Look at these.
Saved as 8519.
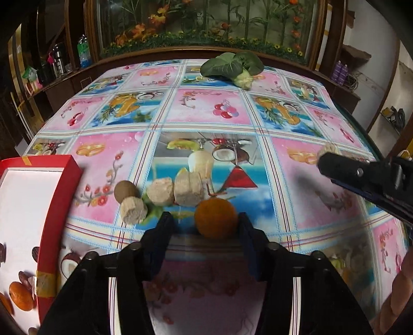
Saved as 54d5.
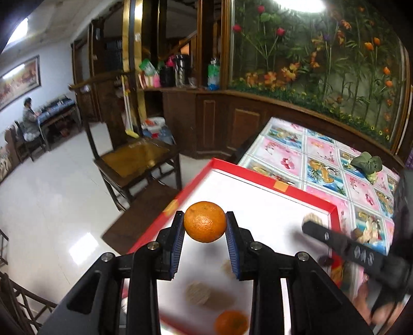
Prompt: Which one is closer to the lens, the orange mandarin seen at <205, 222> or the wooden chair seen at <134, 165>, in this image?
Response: orange mandarin

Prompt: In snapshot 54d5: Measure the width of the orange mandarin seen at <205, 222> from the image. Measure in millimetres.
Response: 29

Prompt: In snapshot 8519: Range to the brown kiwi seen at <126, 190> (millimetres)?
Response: 119

